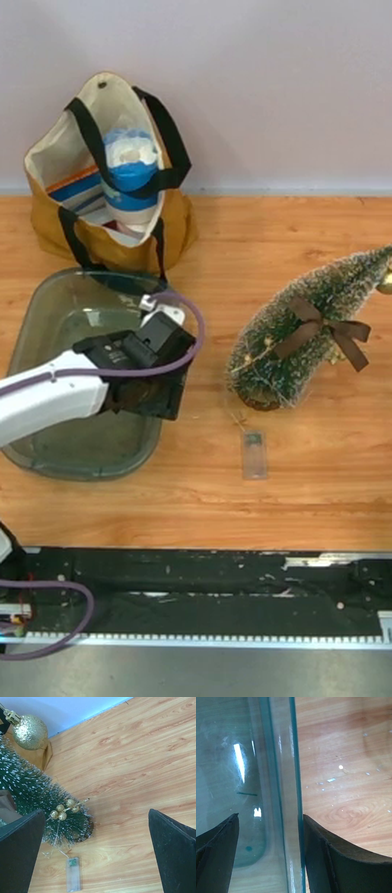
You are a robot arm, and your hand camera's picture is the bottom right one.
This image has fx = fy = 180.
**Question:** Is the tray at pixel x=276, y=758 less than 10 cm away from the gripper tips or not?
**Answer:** Yes.

